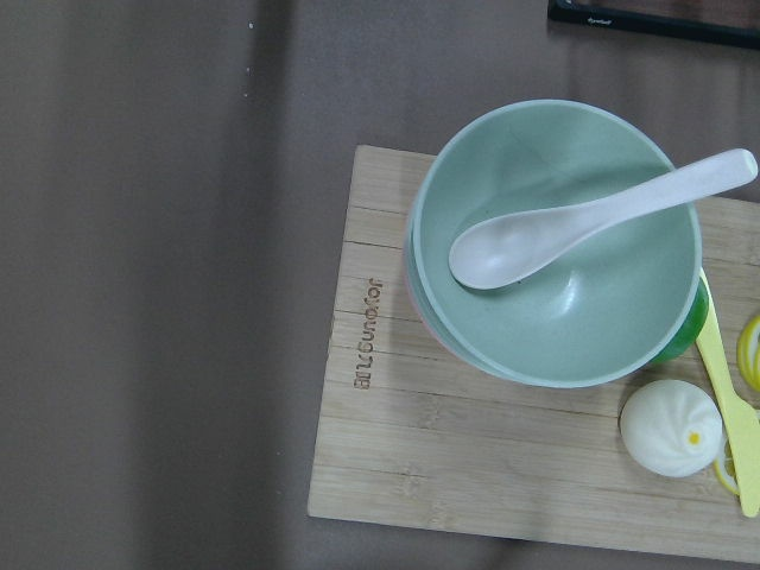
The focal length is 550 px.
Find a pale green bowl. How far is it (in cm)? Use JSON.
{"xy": [582, 323], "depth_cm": 29.3}
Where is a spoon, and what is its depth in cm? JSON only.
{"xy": [502, 249], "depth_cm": 29.4}
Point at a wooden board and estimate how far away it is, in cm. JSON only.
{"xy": [436, 444], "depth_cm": 35.4}
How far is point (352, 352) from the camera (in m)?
0.354
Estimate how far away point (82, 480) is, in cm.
34.9
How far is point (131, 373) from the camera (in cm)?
35.2
